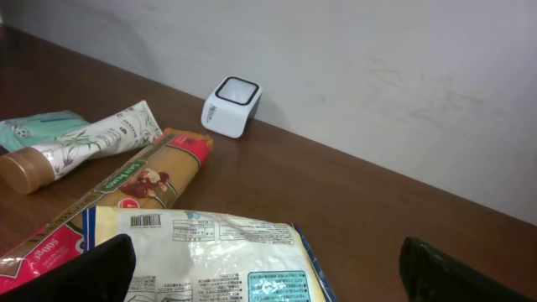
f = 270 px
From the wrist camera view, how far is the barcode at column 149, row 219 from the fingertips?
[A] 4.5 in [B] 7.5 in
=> B
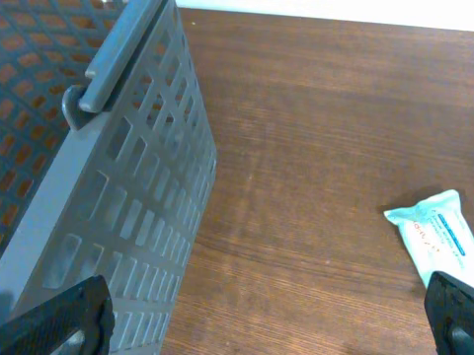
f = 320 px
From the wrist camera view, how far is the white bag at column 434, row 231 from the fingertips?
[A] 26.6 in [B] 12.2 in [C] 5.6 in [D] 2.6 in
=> B
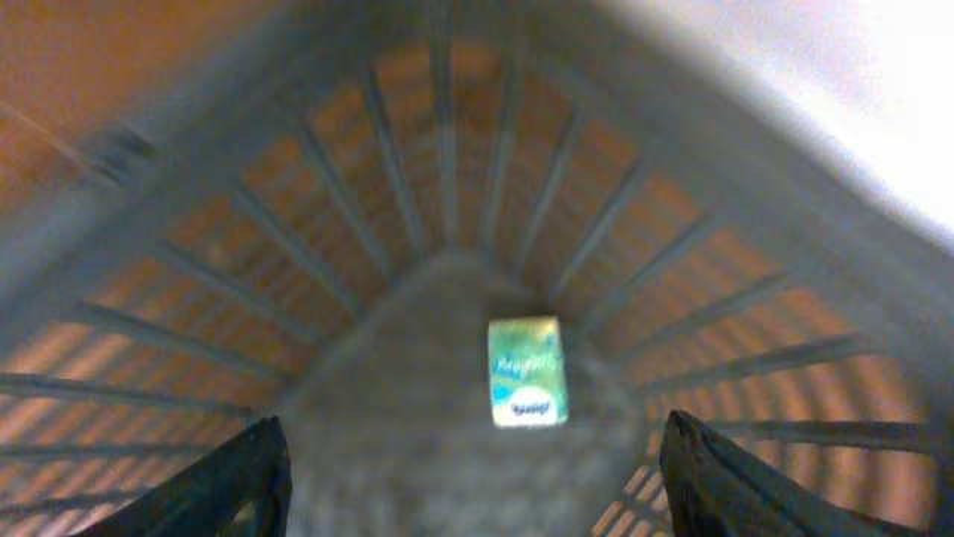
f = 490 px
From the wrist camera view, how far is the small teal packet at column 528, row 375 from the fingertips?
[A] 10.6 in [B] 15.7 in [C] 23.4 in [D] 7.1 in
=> A
